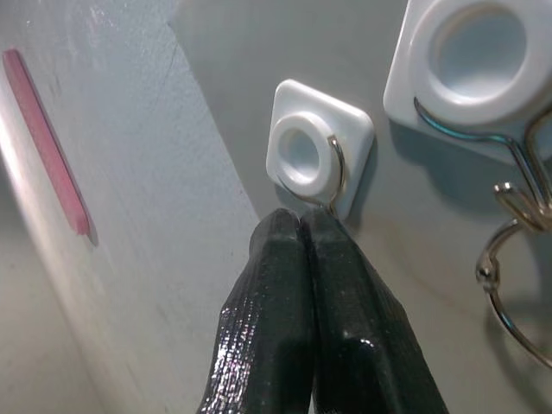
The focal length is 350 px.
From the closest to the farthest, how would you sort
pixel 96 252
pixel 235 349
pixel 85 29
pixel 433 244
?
pixel 235 349, pixel 433 244, pixel 85 29, pixel 96 252

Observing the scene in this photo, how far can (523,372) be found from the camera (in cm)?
9.4

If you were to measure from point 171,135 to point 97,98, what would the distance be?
0.118 metres

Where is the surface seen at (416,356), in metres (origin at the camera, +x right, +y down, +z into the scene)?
(0.023, 0.025, 0.058)

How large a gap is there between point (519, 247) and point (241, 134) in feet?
0.387

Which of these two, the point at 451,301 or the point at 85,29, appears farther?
the point at 85,29

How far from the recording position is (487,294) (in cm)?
9.2

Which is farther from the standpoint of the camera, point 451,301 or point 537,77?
point 451,301

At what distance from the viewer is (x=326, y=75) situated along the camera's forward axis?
0.112 metres

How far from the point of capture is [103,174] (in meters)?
0.352

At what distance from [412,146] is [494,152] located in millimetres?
22

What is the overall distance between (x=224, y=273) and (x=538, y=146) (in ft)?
0.621

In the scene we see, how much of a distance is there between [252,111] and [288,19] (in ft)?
0.139

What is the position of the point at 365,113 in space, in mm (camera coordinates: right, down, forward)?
(26, -28, 103)

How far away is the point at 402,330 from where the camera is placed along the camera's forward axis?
0.060 metres

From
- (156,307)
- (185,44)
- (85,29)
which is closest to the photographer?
(185,44)

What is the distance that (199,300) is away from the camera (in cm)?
28.2

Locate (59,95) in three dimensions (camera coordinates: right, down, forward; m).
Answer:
(-0.234, -0.120, 0.372)

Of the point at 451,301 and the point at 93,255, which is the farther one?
the point at 93,255

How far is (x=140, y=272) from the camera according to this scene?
0.378 meters

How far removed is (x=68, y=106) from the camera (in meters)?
0.357

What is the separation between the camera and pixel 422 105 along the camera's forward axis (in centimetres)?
8.4

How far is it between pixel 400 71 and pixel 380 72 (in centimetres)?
1.1
